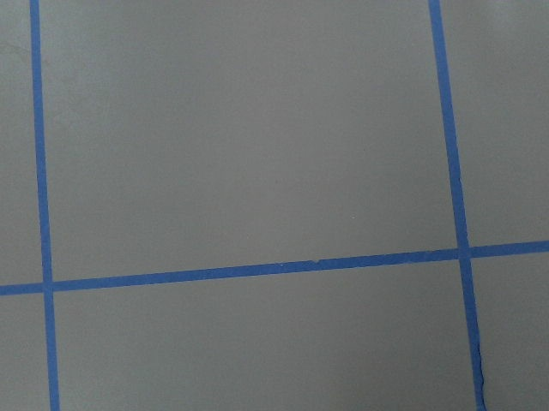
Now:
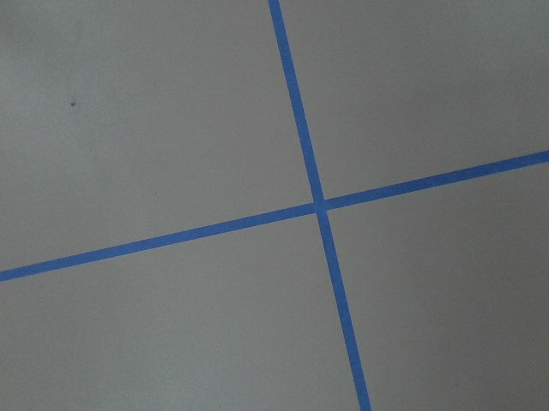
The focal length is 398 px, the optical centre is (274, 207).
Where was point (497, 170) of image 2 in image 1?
[204, 277]
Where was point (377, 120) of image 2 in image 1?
[107, 215]
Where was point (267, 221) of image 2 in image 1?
[0, 293]
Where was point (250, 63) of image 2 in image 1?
[6, 146]
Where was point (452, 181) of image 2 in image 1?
[165, 281]
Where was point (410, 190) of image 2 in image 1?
[127, 284]
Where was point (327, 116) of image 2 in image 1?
[65, 204]
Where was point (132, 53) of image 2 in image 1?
out of view
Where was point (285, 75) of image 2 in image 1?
[34, 162]
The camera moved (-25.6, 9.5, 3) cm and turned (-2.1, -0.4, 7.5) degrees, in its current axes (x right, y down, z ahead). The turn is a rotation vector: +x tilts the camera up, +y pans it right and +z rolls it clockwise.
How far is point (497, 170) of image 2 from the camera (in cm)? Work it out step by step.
Match in image 1: (204, 277)
Lens distortion: small
Without the rotation = (204, 277) rotated by (2.1, 0.4, -7.5) degrees = (216, 270)
Disparity in x = 216 - 497 = -281 px
Pixels from centre = 216 - 274 = -58 px
Depth = (focal length * move right - pixels from centre * move ahead) / disparity = (398 * (-25.6) - (-58) * 3) / (-281) = (-10188.8 - (-174)) / (-281) = -10014.8 / (-281) = 35.6 cm
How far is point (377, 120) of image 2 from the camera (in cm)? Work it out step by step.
Match in image 1: (107, 215)
Lens distortion: small
Without the rotation = (107, 215) rotated by (2.1, 0.4, -7.5) degrees = (112, 222)
Disparity in x = 112 - 377 = -265 px
Pixels from centre = 112 - 274 = -162 px
Depth = (focal length * move right - pixels from centre * move ahead) / disparity = (398 * (-25.6) - (-162) * 3) / (-265) = (-10188.8 - (-486)) / (-265) = -9702.8 / (-265) = 36.6 cm
